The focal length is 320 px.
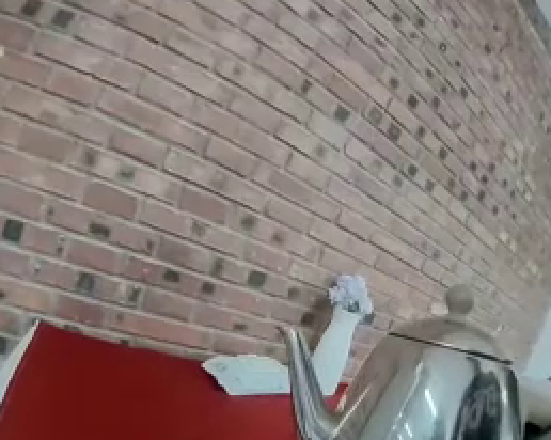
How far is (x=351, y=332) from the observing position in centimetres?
80.7

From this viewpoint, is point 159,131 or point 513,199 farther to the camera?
point 513,199

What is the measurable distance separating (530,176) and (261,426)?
58.66 inches

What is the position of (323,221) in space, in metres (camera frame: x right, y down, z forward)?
(0.125, 0.000, 0.883)

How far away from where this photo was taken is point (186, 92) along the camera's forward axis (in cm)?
75.8

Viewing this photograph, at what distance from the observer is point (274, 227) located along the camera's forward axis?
32.99 inches

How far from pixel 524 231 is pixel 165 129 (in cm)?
145.1

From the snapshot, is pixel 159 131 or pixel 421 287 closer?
pixel 159 131

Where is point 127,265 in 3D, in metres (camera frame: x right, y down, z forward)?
(-0.325, 0.085, 0.729)

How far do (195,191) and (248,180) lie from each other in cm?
12.3

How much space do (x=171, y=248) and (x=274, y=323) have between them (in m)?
0.317

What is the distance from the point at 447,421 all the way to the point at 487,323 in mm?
1397

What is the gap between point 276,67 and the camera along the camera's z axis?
0.819 metres

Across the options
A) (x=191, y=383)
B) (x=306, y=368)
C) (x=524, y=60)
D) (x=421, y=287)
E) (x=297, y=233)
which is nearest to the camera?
(x=306, y=368)

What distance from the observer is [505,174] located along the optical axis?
113.9 centimetres

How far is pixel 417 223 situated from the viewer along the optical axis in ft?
3.263

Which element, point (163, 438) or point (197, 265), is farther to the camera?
point (197, 265)

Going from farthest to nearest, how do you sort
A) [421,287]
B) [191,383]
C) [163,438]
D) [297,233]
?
[421,287] > [297,233] > [191,383] > [163,438]

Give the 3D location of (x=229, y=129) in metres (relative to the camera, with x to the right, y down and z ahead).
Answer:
(-0.107, -0.205, 0.793)

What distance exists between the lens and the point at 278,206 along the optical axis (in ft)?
2.759

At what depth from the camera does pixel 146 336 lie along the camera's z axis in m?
0.741

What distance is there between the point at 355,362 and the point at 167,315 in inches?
22.93

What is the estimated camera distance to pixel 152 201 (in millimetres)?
745
